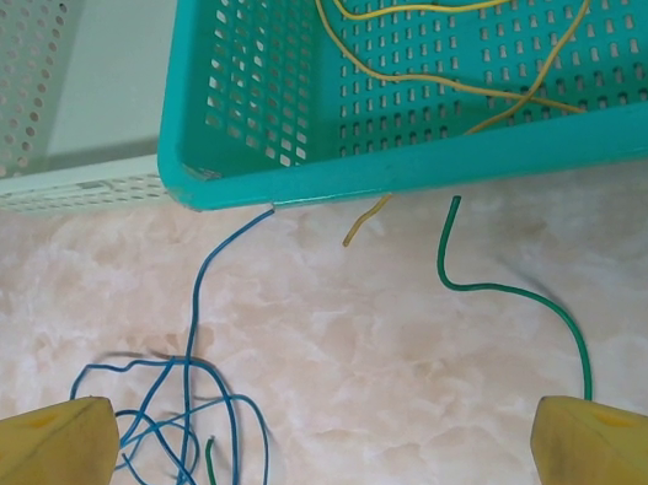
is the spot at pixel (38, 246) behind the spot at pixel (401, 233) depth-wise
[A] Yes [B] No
A
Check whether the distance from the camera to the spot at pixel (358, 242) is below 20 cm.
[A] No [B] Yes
A
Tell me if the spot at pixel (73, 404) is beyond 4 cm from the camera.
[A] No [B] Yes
B
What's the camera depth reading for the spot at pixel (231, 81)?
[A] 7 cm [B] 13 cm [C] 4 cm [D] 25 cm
D
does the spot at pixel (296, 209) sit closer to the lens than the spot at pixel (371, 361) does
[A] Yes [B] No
B
